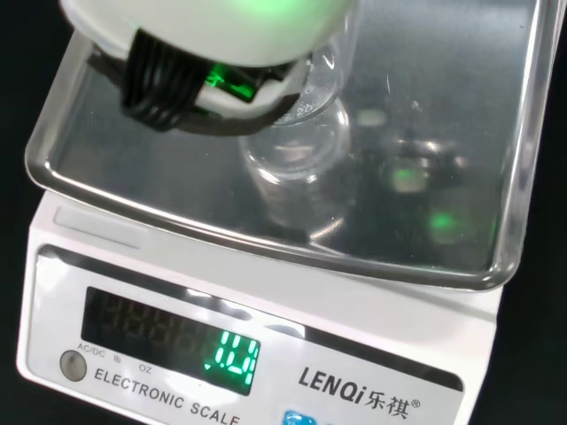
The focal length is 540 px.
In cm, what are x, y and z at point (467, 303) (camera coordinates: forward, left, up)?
(20.0, -6.6, -3.3)

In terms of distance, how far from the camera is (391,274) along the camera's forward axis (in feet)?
0.615

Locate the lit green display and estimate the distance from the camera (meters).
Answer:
(231, 363), 0.219 meters

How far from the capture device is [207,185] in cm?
20.7

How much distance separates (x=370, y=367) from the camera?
205mm

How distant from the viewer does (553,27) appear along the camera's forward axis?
0.210 metres

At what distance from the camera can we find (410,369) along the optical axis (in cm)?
20.1

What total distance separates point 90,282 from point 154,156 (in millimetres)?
61

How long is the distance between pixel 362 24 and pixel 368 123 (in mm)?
44

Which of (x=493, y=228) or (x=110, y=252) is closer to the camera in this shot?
(x=493, y=228)

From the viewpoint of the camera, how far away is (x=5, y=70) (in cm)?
30.6

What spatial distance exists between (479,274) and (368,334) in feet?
0.150

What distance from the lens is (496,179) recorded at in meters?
0.196

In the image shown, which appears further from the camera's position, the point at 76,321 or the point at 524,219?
the point at 76,321

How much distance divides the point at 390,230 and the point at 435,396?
0.210ft

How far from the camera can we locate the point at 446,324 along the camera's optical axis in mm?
199

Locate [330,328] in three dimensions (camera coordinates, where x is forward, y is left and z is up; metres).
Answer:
(0.205, -0.017, -0.044)

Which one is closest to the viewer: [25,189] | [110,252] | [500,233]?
[500,233]
